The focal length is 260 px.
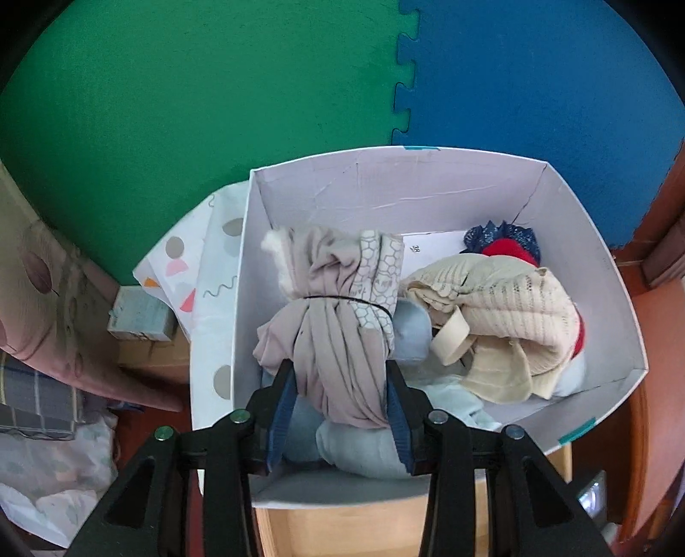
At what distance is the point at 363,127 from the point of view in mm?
317

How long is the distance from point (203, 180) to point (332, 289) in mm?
361

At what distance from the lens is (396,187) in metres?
0.225

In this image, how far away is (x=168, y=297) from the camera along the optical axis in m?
0.325

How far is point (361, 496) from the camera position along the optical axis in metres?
0.092

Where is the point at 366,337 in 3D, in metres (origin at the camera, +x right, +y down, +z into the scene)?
(0.011, 0.018, 0.108)

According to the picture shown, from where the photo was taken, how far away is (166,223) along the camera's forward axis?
1.301 feet

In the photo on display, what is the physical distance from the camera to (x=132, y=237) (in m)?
0.398

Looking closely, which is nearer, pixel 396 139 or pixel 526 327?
pixel 526 327

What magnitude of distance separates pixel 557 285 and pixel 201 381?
28.4 centimetres

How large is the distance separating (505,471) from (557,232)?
0.862ft

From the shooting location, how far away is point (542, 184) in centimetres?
20.6

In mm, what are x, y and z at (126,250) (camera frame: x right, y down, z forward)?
(-451, -92, 419)

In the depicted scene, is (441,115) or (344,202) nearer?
(344,202)

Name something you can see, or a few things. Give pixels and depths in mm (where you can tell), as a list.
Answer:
- blue mat (535, 77)
- white cardboard box (428, 189): 228 mm
- green mat (193, 86)
- light wooden drawer (343, 531)
- cream knitted garment (505, 309): 109 mm

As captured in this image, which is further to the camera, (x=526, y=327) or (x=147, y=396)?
(x=147, y=396)

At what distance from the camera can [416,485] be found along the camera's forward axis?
9.4cm

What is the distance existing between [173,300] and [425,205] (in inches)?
13.83
